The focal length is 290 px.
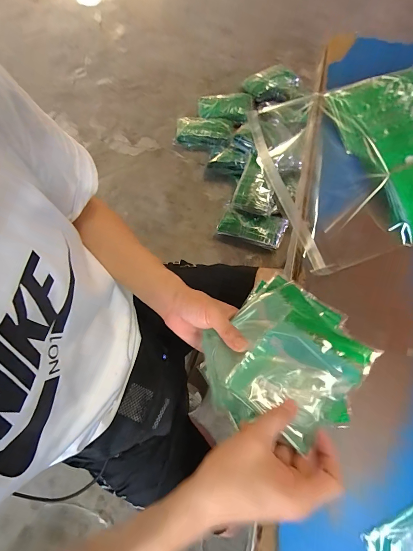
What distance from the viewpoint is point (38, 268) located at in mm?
275

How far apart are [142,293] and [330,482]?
0.306 m

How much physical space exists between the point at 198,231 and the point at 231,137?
46.2 centimetres

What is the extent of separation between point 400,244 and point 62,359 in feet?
1.571

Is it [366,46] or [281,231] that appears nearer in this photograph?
[366,46]

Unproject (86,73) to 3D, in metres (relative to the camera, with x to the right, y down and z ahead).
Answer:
(-0.698, -1.177, 1.676)

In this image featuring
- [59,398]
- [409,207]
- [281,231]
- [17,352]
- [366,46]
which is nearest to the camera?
[17,352]

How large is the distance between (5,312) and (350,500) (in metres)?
0.416

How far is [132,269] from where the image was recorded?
0.426m

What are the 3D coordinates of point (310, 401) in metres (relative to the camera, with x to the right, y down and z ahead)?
(0.109, 0.131, 0.299)

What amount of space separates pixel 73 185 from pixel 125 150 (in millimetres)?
1225

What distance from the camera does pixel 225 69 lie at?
1.579 m

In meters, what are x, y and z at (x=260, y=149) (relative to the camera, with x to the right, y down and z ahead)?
(0.092, -0.215, 0.493)

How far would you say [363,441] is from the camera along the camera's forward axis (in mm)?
353

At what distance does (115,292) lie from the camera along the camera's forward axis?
1.467ft

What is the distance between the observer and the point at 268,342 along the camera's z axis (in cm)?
34.0

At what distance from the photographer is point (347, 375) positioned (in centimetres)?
30.5

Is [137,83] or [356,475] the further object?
[137,83]

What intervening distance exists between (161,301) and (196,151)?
47.89 inches

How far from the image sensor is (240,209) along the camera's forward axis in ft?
3.916

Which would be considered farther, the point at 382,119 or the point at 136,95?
the point at 136,95

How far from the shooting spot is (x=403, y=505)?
32.6 centimetres

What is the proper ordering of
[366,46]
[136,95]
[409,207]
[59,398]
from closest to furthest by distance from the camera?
1. [59,398]
2. [409,207]
3. [366,46]
4. [136,95]
